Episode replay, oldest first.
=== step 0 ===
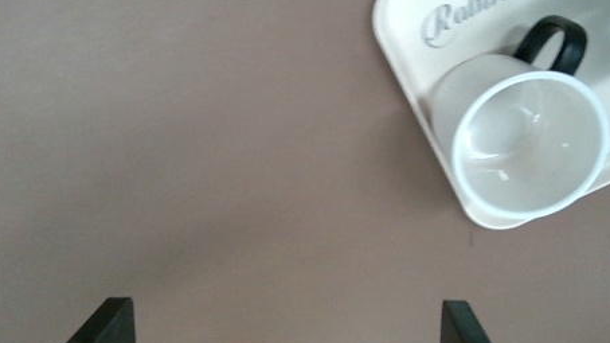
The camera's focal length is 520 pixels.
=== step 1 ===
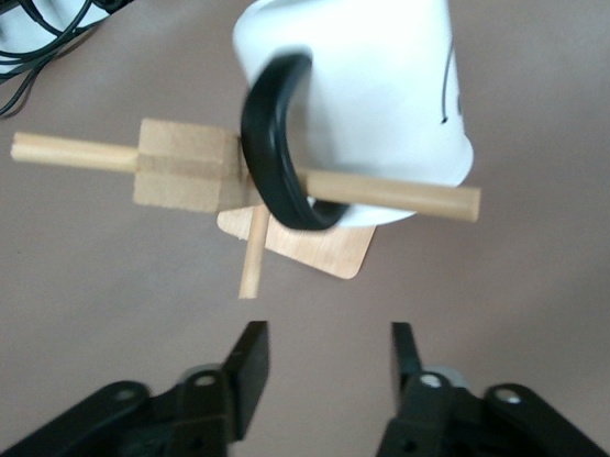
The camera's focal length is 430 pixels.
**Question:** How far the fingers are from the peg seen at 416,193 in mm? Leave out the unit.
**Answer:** 77

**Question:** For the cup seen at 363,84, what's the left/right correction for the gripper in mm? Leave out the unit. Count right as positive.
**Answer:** +13

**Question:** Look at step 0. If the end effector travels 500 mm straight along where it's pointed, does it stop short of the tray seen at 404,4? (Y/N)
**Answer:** N

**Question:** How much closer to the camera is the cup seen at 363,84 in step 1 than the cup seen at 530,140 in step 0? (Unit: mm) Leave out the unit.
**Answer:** 253

